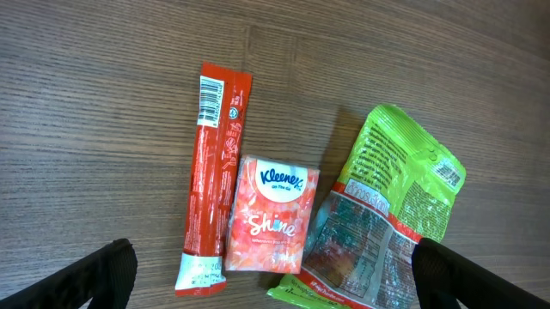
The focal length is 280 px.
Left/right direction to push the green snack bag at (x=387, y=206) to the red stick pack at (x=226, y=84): left.
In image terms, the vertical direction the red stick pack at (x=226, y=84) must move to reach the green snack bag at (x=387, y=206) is down.
